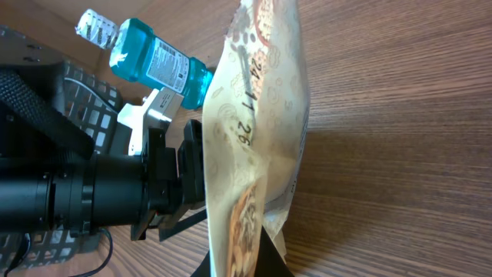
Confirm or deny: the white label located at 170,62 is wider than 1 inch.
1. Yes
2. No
1
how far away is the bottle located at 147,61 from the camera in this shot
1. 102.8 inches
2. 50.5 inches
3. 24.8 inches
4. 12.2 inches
4
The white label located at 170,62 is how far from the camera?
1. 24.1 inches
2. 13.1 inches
2
